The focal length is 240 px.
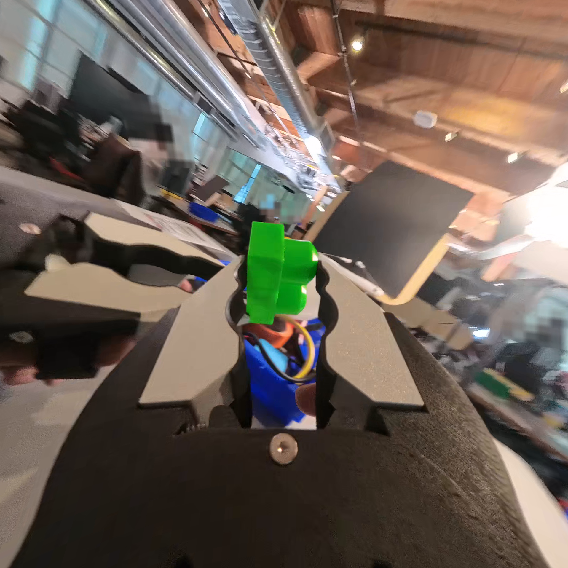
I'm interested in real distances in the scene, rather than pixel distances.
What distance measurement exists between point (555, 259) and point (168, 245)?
80.1 cm

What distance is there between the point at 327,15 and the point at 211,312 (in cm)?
429.2

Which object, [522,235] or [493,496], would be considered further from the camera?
[522,235]

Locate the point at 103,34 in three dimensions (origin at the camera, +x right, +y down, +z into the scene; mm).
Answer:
(-3404, -4673, 4496)

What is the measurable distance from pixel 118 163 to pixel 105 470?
2.557 m

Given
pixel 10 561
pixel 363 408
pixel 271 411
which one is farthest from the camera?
pixel 271 411

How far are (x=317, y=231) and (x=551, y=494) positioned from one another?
93.19 inches

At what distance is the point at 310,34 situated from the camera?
3.303 metres

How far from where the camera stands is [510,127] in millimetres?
2634

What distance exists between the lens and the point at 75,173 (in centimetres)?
283.1

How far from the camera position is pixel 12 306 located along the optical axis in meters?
0.087

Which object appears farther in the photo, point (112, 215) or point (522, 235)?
point (522, 235)

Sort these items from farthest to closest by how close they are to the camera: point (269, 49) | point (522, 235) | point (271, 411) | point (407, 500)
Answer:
point (269, 49) → point (522, 235) → point (271, 411) → point (407, 500)

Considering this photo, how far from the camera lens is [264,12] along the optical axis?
237.9 centimetres

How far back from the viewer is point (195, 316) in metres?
0.089

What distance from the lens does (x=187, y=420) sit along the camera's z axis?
0.199 ft

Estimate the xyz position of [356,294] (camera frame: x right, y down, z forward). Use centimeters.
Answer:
(3.1, 0.5, 10.4)

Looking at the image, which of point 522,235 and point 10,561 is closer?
point 10,561

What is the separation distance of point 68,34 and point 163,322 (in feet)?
23.236

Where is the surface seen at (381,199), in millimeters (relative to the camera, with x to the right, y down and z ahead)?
(283, -244, 699)

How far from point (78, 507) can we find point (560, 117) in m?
4.156

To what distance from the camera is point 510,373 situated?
2490mm

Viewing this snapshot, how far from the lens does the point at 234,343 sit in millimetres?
78
